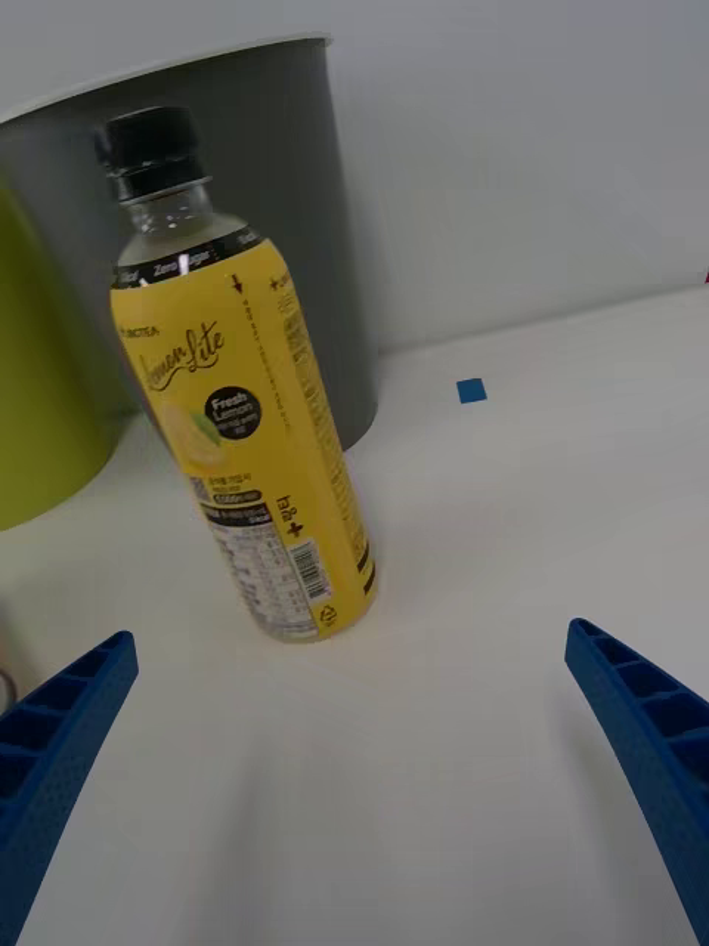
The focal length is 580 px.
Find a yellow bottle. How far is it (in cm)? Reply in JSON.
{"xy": [220, 340], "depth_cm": 18.4}
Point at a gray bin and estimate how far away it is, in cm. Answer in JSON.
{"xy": [269, 136], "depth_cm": 28.8}
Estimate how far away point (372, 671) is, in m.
0.24
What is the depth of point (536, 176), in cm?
45.2
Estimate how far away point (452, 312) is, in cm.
51.4
